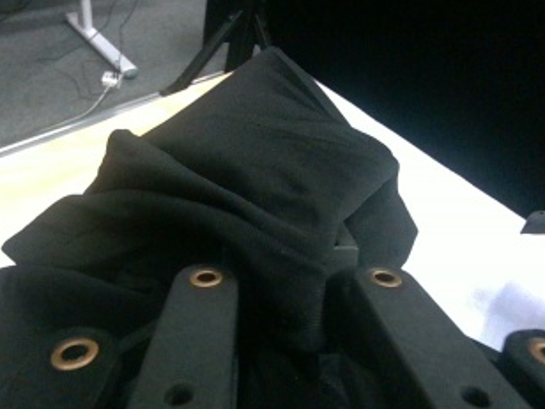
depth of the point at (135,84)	1.48 meters
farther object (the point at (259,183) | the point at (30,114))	the point at (30,114)
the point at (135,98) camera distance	1.43 meters
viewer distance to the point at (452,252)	0.46 meters
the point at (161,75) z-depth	1.57 meters
